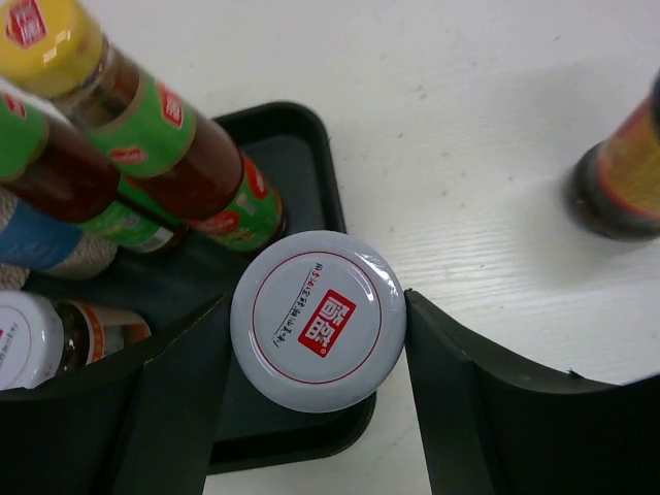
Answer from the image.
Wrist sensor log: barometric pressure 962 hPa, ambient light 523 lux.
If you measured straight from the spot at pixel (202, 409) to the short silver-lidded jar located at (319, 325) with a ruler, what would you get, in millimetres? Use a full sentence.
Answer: The distance from the spot at pixel (202, 409) to the short silver-lidded jar located at (319, 325) is 44 millimetres.
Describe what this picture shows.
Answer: A black gripper holds a jar by its pale lid with a red logo, above a black tray containing sauce bottles with green labels and another jar, while a dark bottle stands on the white surface to the right.
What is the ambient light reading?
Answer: The ambient light reading is 523 lux.
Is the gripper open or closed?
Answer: The gripper is closed around the lid of a jar.
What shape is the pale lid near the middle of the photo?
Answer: The lid is round.
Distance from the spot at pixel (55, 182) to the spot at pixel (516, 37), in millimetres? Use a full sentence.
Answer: The segment joining the spot at pixel (516, 37) and the spot at pixel (55, 182) has a length of 322 millimetres.
